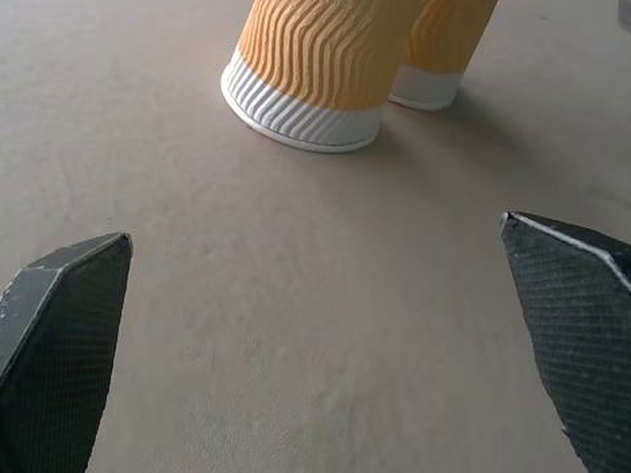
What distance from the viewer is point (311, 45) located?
7.26 inches

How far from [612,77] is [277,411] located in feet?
1.17

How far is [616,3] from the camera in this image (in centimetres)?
56.1

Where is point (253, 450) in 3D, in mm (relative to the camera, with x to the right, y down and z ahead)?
(-13, 46, 117)

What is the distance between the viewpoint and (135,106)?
185 mm

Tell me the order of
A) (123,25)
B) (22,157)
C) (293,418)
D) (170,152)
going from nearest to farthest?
1. (293,418)
2. (22,157)
3. (170,152)
4. (123,25)

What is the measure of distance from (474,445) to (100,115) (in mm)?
150

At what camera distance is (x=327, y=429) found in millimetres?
127

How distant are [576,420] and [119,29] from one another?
0.704 feet

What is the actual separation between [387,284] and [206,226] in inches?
2.28

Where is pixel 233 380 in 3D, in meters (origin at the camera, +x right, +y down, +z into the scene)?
(-0.019, 0.034, 0.126)

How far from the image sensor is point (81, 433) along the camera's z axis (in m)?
0.07

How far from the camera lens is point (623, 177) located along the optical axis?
10.79 inches

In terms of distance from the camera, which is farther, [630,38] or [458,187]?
[630,38]

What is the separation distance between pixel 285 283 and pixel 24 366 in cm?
9.8

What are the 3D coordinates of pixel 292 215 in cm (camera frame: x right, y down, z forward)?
(-0.8, -0.7, 17.5)

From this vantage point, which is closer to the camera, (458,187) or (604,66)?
(458,187)

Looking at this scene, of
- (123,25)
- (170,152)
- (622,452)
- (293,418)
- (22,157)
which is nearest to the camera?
(622,452)

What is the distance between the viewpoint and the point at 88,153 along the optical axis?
16.1cm

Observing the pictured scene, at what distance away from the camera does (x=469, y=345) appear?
0.532 ft

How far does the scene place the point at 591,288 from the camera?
77 millimetres

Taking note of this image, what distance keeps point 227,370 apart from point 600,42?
0.42 meters

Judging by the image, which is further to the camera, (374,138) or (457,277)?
(374,138)
